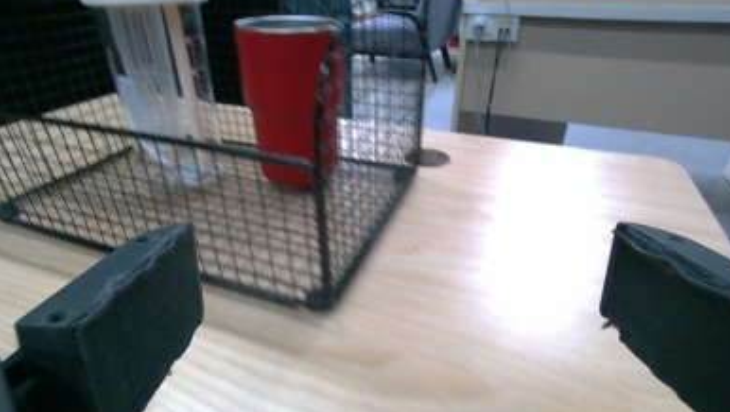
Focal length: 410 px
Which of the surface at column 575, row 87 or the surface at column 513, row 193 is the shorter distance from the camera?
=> The surface at column 513, row 193.
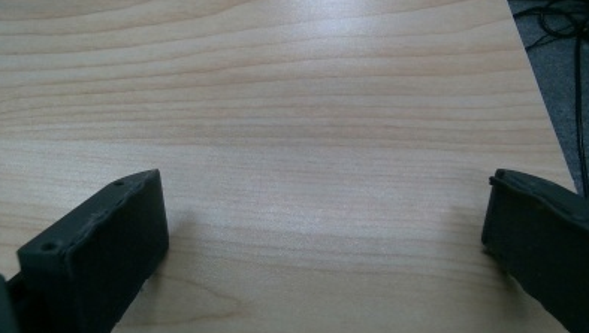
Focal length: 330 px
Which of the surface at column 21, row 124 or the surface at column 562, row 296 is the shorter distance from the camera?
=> The surface at column 562, row 296.
